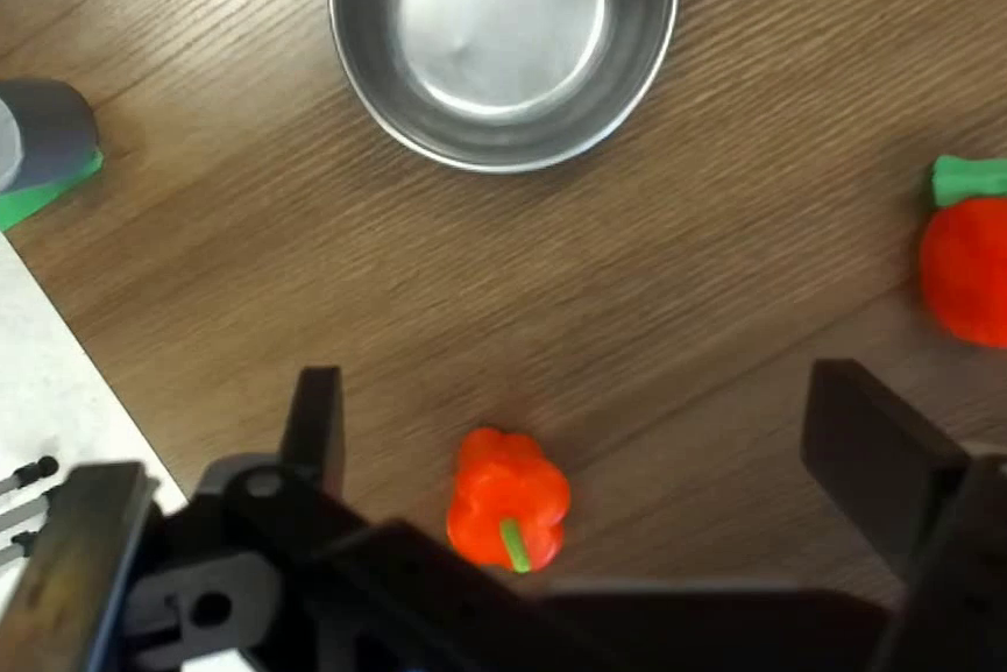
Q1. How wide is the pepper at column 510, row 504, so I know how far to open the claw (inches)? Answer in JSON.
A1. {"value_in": 1.8}

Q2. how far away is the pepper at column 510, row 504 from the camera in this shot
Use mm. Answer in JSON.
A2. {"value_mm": 337}

